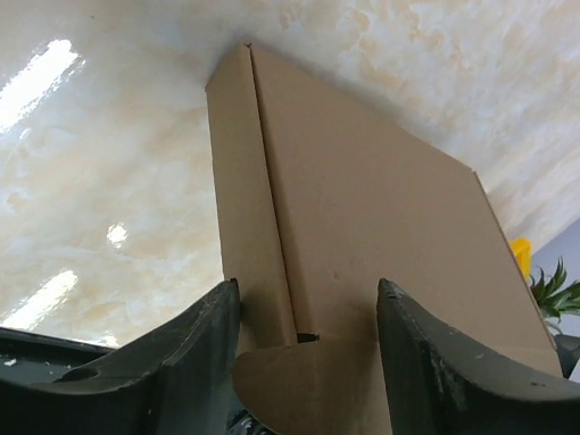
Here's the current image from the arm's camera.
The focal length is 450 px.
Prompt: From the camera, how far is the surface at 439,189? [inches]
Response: About 9.8 in.

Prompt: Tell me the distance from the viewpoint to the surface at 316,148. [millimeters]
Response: About 180 mm.

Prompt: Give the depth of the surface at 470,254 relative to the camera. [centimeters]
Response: About 23.4 cm.

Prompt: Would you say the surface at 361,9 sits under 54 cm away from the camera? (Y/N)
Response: Y.

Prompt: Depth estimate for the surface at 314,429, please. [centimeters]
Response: About 11.8 cm.

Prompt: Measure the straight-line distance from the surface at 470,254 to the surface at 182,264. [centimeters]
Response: About 17.2 cm.

